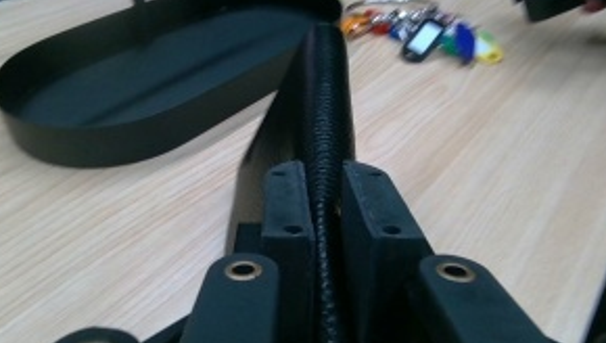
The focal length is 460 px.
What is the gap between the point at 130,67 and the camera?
36.6cm

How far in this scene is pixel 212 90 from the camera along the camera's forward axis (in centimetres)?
29.0

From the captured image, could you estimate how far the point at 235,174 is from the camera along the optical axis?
0.889 feet

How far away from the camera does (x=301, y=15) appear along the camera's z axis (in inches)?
17.79

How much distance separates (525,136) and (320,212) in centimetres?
24.4

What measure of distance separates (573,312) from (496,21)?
331 millimetres

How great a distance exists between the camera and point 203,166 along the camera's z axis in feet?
0.905

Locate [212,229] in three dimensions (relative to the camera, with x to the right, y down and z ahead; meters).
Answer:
(-0.048, 0.030, 0.237)

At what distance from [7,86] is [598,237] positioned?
14.78 inches

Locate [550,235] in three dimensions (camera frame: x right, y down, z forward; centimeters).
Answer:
(12.8, 3.3, 24.0)

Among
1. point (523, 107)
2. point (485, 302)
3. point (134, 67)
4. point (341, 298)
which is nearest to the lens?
point (485, 302)

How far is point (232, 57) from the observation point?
15.18 inches

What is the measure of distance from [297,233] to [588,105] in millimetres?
333

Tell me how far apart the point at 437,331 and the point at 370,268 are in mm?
16

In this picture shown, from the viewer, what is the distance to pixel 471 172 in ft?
0.911

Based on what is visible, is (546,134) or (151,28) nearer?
(546,134)

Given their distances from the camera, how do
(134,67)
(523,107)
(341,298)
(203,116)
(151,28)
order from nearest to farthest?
(341,298) → (203,116) → (523,107) → (134,67) → (151,28)

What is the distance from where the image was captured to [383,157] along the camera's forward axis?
0.940 ft

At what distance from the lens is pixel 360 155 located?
288mm

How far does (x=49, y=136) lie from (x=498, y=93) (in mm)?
311

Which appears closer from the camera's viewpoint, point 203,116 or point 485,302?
point 485,302

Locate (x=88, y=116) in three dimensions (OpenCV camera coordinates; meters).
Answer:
(-0.152, -0.039, 0.314)

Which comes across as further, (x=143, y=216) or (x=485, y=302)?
(x=143, y=216)
